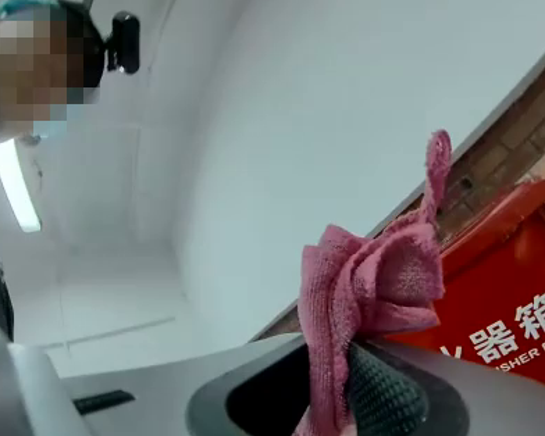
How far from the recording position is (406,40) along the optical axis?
377mm

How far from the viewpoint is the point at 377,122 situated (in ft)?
1.553

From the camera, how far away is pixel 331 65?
0.593m

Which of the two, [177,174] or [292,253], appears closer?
[292,253]

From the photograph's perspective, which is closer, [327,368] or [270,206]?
[327,368]

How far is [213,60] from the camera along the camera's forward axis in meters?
1.375

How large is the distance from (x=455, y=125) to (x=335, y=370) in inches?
19.79

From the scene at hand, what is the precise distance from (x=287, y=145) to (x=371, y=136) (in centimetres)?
36.4

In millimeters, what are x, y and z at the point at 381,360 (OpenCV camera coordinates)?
(38, 55, 62)

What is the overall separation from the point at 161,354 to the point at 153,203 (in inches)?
60.37

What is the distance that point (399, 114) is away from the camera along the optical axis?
1.378ft

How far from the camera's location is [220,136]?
1337 millimetres

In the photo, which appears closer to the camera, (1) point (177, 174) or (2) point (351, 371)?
(2) point (351, 371)

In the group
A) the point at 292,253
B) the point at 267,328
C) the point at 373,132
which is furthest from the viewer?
the point at 267,328

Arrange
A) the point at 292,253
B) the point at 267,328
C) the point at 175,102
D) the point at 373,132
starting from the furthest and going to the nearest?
the point at 175,102 > the point at 267,328 > the point at 292,253 > the point at 373,132

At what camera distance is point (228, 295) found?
4.490 feet

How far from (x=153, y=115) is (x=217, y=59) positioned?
2.164 ft

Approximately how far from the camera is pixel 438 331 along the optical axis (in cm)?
17.5

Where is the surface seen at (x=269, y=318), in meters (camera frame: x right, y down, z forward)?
(-0.033, 0.489, 0.980)

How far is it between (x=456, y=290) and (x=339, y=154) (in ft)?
1.644

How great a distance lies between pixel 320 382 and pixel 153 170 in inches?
89.52

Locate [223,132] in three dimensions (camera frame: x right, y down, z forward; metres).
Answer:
(-0.320, -0.525, 1.295)

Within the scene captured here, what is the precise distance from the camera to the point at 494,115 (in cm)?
25.9
